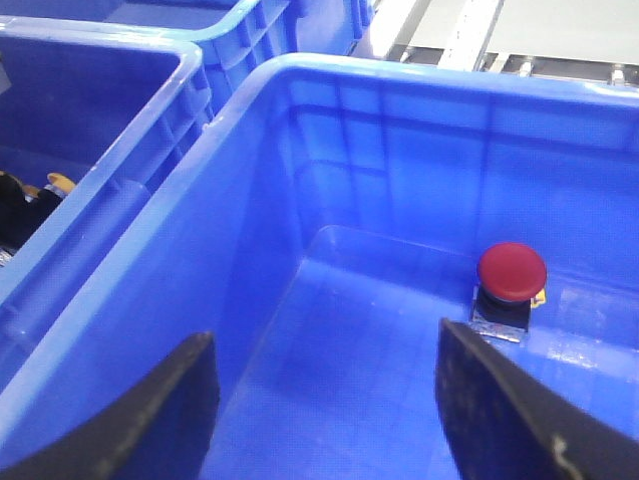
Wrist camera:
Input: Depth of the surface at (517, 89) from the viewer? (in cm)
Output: About 24.4 cm.
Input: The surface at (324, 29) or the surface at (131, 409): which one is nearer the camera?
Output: The surface at (131, 409).
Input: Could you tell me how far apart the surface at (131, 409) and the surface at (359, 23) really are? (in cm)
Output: About 52.2 cm.
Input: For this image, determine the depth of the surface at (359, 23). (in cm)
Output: About 52.8 cm.
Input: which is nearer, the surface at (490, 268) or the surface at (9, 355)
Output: The surface at (9, 355).
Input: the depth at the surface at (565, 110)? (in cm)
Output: About 24.1 cm.
